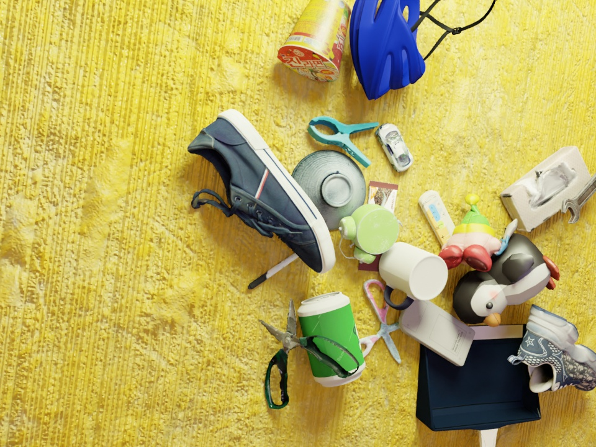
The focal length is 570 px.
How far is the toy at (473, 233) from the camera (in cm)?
100.9
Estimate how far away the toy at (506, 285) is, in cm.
104.3
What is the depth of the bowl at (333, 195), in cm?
94.2
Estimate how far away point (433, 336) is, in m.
1.029
